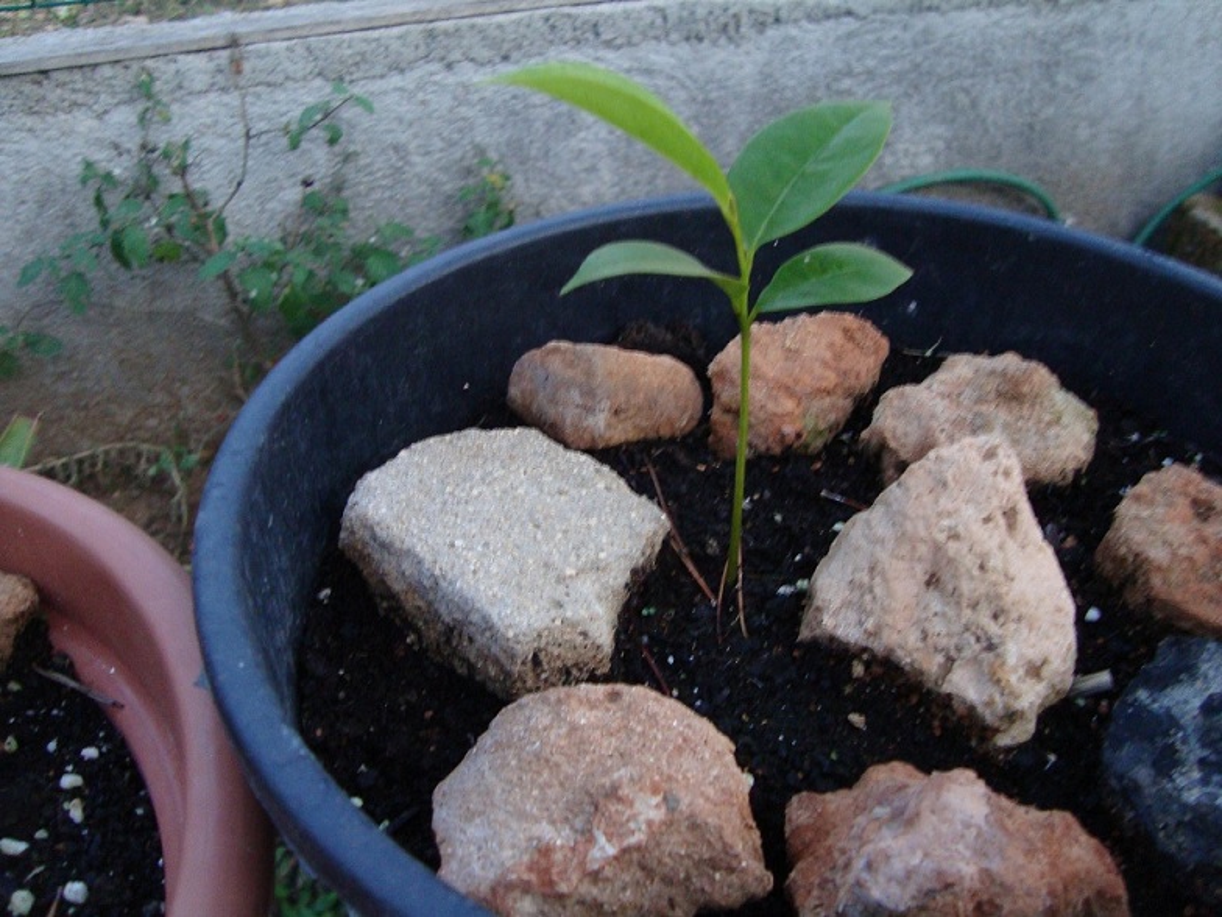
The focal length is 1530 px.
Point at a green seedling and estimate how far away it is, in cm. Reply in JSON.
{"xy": [747, 208], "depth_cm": 45.0}
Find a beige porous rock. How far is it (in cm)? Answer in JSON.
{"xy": [599, 810], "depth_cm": 40.3}
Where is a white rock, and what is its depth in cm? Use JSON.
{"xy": [505, 554], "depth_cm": 47.9}
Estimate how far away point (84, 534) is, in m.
0.531
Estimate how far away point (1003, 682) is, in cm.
44.5
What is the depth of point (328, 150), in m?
0.697
